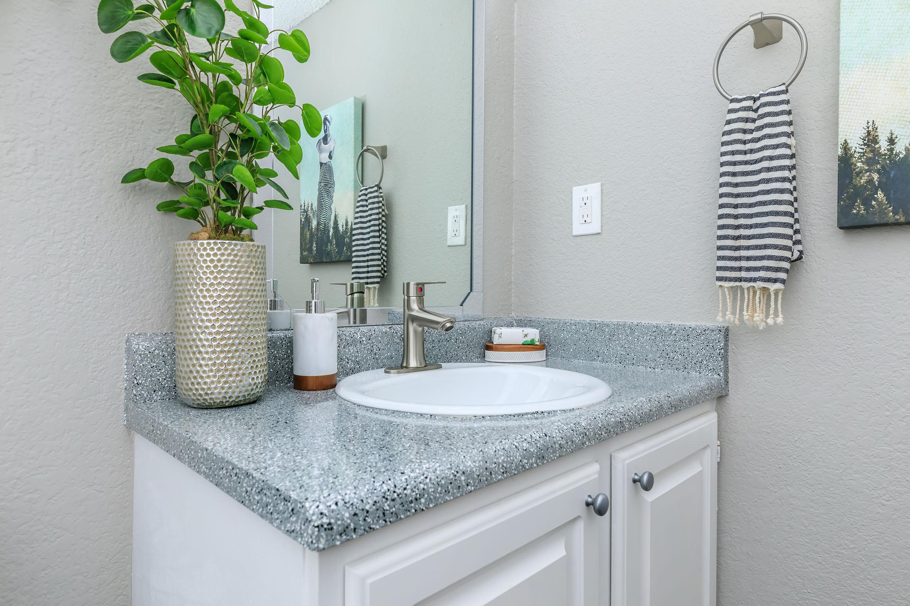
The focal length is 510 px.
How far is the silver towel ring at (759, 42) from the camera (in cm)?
95.0
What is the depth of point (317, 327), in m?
0.87
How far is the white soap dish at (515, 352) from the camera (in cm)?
125.3
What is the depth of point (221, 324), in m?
0.72
